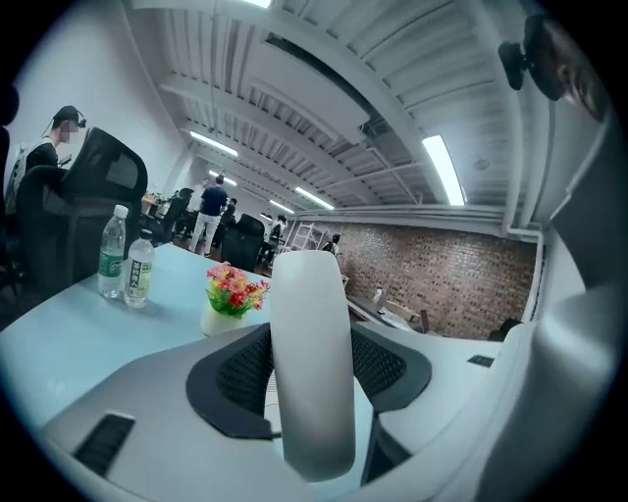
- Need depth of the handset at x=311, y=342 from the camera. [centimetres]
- Depth: 8.1 cm.
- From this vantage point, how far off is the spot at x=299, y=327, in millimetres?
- Depth: 84 mm.
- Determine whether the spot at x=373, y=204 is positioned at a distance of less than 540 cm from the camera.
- yes
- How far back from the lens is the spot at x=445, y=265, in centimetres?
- 216.7 cm.
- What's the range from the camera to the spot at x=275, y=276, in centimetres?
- Looks like 10.2 cm.
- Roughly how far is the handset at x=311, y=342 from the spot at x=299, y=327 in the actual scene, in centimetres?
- Approximately 1.1 cm.
